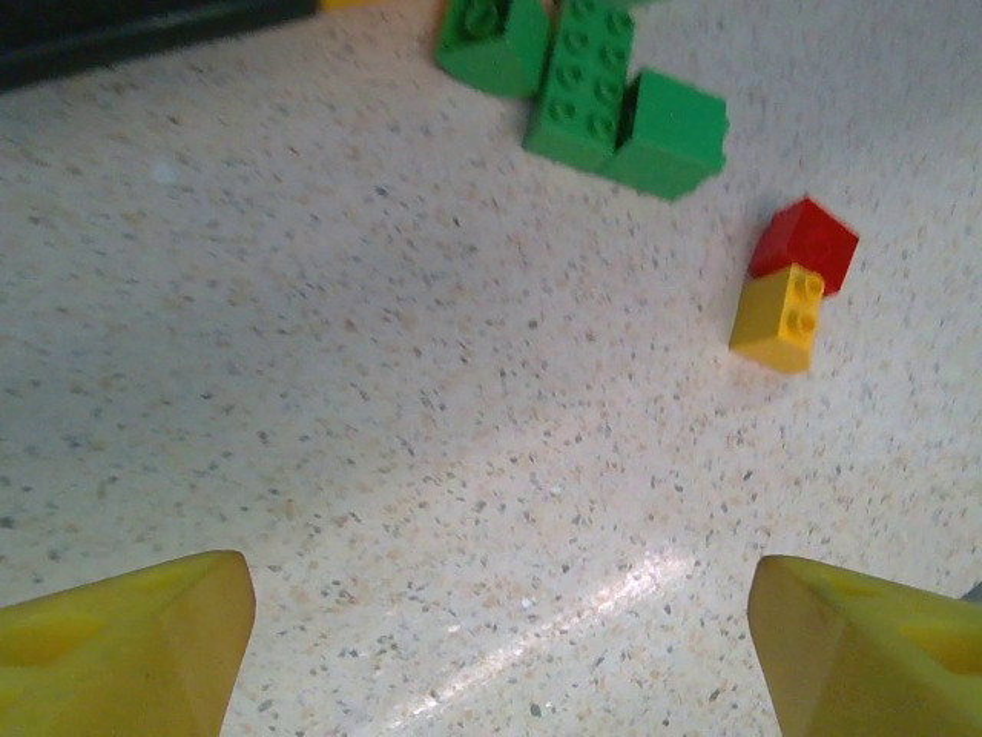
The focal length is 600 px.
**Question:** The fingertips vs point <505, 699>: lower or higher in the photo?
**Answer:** higher

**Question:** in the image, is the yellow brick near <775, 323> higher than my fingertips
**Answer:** yes

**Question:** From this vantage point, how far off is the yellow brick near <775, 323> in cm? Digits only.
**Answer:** 23.2

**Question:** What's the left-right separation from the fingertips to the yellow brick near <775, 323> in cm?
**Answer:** 10.7 to the right

